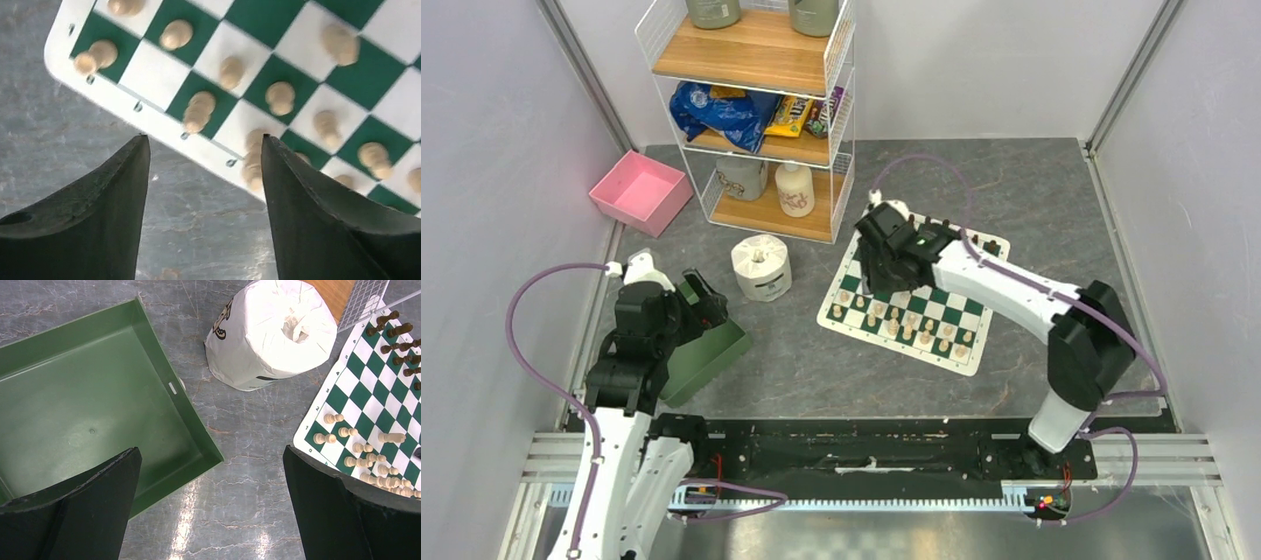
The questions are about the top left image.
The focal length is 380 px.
I'm aiming for the board at pixel [386, 3]: left or right from here?
Options: right | left
right
